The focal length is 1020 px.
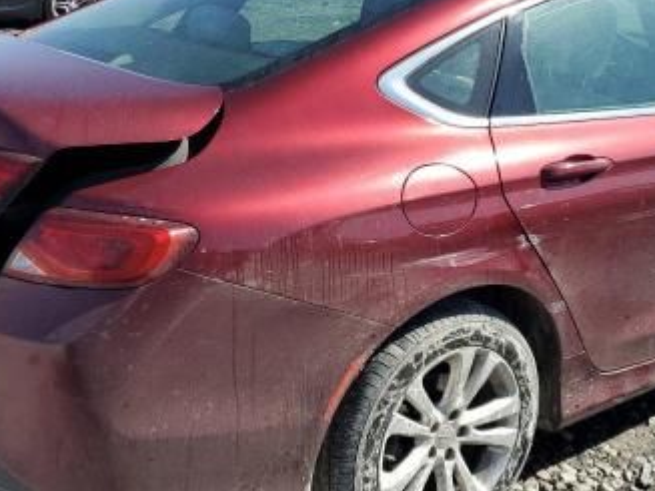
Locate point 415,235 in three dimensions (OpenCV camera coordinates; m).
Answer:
(0.21, -0.02, 2.48)

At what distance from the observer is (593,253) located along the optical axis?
288 cm

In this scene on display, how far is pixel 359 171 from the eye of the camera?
2.43m

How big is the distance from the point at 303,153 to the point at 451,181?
0.40 m

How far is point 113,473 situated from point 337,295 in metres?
0.63

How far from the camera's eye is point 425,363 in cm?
258

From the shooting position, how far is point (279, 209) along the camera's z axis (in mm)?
2302

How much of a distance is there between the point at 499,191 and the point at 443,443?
693 mm

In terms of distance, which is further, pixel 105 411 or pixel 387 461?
pixel 387 461

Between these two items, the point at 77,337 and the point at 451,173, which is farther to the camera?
the point at 451,173

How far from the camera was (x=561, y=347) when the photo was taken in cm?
291

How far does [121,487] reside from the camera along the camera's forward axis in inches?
89.8

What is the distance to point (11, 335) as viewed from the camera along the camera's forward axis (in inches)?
86.6

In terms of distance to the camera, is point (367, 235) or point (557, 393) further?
point (557, 393)

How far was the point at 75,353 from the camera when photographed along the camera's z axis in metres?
2.15

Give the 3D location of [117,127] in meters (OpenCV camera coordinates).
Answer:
(-0.45, -0.26, 2.24)

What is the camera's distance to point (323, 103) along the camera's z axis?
249cm

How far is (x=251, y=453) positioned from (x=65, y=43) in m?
1.38

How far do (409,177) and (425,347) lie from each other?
17.0 inches

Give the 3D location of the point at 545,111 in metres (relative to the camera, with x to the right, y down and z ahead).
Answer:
(0.61, -0.37, 2.82)

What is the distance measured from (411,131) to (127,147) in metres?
0.70
